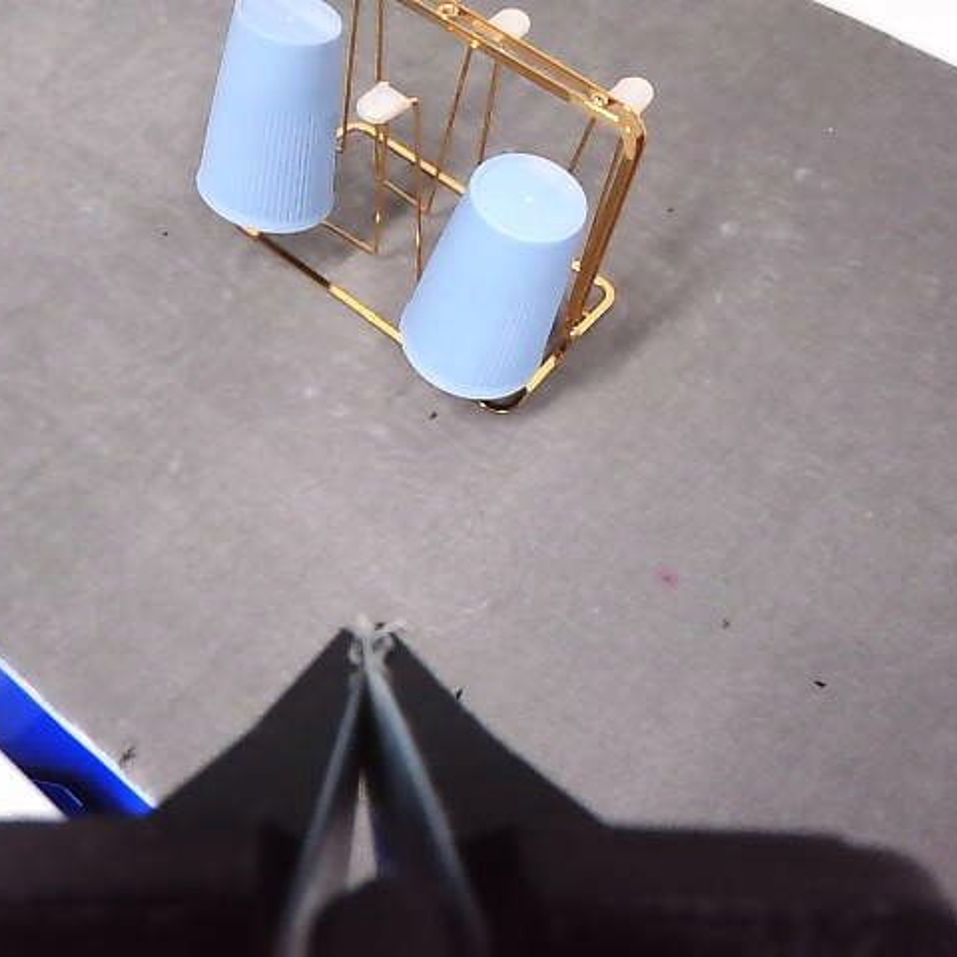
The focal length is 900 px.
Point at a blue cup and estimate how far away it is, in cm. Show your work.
Position in the image: (268, 168)
Edges: (211, 110), (338, 119)
Span in the image = sqrt((338 - 211)**2 + (119 - 110)**2) = 127 px
Real span ~ 6.4 cm
Depth = focal length * real span / span in the image = 900 * 6.4 / 127 = 45.4 cm
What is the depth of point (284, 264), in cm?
56.9
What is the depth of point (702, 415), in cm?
53.4
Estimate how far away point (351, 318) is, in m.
0.552
